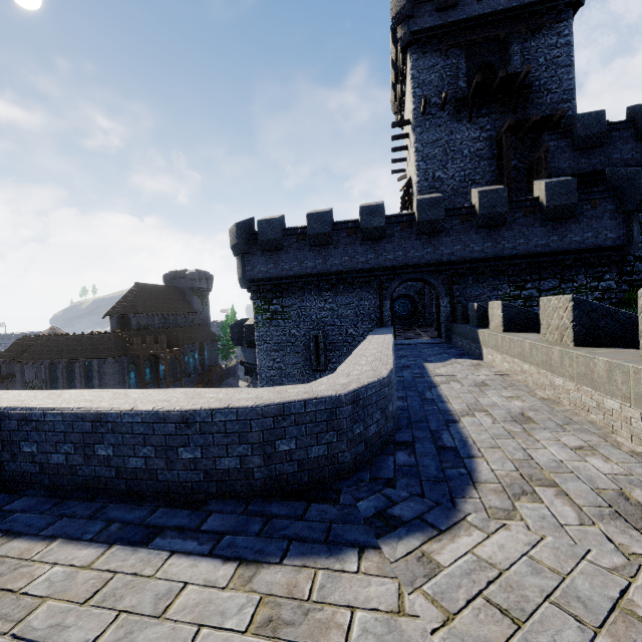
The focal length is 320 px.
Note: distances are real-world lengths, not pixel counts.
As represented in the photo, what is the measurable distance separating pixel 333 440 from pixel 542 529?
205cm

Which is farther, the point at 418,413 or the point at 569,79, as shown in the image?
the point at 569,79

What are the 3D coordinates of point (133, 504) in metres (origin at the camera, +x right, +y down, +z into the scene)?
(-2.05, 2.00, 3.51)

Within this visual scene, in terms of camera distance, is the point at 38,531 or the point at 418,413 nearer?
the point at 38,531

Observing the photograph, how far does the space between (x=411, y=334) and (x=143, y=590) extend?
75.9ft

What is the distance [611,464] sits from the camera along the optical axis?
12.3ft

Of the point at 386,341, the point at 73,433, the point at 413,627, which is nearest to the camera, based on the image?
the point at 413,627

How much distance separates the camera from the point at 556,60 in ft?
65.9

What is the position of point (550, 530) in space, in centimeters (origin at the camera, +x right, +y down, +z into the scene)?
(196, 179, 274)

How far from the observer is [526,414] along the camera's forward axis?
18.5ft

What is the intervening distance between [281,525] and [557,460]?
133 inches

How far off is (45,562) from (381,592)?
284 cm

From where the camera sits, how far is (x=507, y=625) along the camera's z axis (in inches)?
77.2

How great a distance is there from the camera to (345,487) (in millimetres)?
3617

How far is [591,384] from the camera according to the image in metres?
5.05

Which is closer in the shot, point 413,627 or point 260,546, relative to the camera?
point 413,627

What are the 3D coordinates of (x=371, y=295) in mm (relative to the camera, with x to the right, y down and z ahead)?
(2924, -1477, 18531)

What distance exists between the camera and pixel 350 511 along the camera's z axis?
3.17 metres

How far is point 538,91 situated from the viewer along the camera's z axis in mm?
20359

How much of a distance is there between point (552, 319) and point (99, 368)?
5071cm

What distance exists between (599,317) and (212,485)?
7009 millimetres

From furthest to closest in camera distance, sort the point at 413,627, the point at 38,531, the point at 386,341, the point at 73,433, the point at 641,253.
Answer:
the point at 641,253
the point at 386,341
the point at 73,433
the point at 38,531
the point at 413,627

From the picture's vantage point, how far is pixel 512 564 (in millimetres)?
2428
